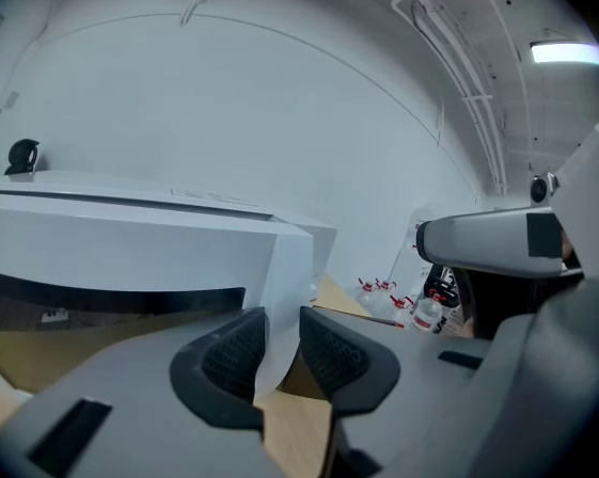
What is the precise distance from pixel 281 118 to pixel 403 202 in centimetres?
140.9

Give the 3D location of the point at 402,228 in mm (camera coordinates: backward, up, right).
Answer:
(-1637, 100, 1123)

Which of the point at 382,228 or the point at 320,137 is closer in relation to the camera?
the point at 320,137

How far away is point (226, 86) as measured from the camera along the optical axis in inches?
26.31

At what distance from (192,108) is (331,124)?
912 millimetres

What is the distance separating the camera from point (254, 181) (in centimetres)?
92.3

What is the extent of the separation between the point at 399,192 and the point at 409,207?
27.1 centimetres

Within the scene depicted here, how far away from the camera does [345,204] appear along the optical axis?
123.4 cm

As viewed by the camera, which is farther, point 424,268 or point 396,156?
point 424,268

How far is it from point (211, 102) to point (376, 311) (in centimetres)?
194.6

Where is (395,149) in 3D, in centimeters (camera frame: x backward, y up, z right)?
(-129.7, 82.1, 92.0)

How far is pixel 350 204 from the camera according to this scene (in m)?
1.256

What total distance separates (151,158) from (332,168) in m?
1.173

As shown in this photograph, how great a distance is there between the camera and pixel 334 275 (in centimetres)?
141.3

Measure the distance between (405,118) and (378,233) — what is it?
1.208 metres

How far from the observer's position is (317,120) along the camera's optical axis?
948 mm

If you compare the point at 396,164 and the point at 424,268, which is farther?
the point at 424,268

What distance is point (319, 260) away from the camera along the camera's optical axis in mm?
184

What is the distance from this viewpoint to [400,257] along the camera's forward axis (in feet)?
5.661

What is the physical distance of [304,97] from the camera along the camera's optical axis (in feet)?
2.838

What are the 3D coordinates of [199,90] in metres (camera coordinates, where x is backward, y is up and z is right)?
(-0.612, 0.862, -0.563)

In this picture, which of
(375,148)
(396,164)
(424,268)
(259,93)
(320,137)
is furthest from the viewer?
(424,268)

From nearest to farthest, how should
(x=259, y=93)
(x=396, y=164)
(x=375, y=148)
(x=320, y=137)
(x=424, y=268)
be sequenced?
(x=259, y=93)
(x=320, y=137)
(x=375, y=148)
(x=396, y=164)
(x=424, y=268)
